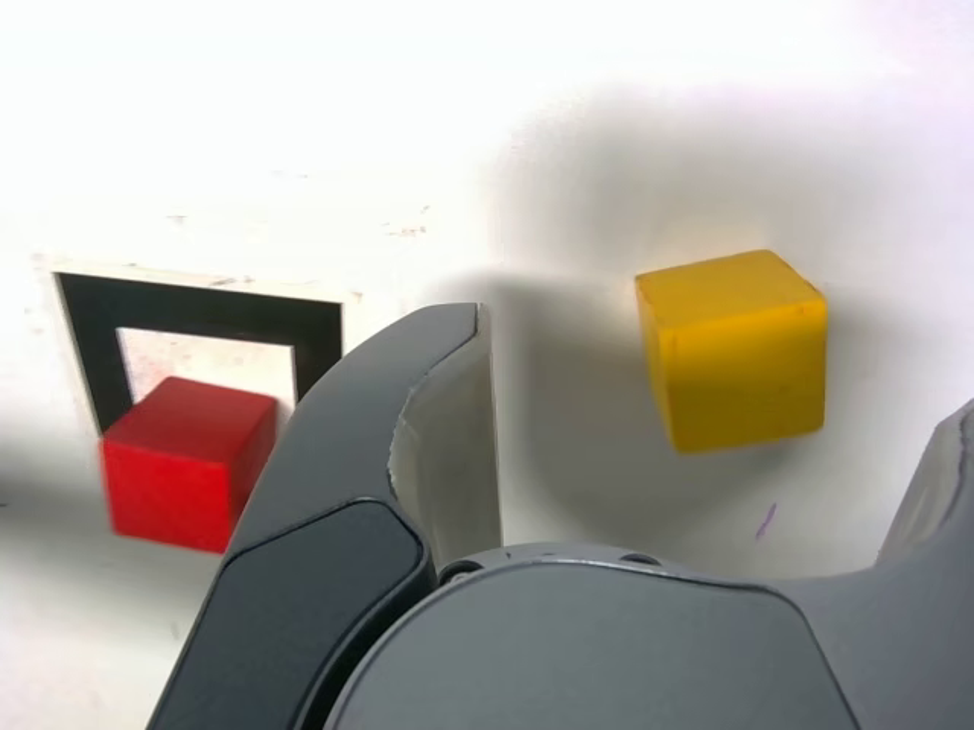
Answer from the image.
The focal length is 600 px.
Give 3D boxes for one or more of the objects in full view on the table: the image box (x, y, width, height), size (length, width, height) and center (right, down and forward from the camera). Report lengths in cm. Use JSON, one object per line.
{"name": "yellow cube", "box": [636, 251, 192, 201], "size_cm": [4.2, 4.0, 4.1], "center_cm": [6.6, -0.6, 17.0]}
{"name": "red cube", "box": [102, 377, 175, 175], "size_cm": [4.3, 3.8, 4.1], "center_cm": [-9.8, 3.2, 20.2]}

